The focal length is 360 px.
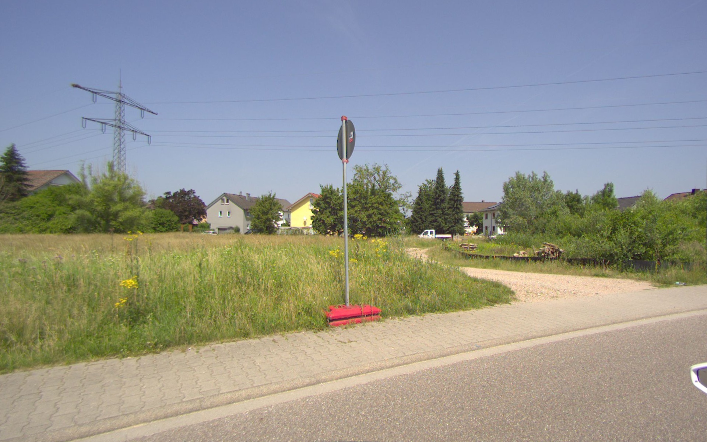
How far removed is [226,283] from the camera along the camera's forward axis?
19.7 ft

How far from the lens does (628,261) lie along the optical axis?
11.1 meters

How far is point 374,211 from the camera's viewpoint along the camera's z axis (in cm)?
5421

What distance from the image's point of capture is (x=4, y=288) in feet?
14.4

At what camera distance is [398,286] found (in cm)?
683

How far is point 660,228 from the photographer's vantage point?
11.9 meters

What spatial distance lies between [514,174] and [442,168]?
26.3 meters

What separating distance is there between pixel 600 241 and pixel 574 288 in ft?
14.4

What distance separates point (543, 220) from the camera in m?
34.8

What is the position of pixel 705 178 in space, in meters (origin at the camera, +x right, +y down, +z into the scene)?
(15.59, -1.95, 16.18)

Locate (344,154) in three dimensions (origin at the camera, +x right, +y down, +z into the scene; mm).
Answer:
(-176, -1010, 5483)

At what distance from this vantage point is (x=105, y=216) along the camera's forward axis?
50416 mm

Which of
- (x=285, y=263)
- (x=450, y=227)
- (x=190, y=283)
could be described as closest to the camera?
(x=190, y=283)

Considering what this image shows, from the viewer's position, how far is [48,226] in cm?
4685

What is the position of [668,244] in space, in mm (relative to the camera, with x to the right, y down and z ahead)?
(9643, 620, 11211)

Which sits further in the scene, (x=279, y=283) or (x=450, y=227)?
(x=450, y=227)

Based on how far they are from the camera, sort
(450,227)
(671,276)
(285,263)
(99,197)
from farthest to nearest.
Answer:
(450,227), (99,197), (671,276), (285,263)

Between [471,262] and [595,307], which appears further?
[471,262]

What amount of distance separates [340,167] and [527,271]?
27.8 ft

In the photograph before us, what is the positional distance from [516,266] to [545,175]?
3422 centimetres

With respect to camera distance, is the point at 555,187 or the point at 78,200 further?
the point at 78,200

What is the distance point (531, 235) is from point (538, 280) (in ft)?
101

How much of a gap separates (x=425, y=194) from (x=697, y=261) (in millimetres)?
65450
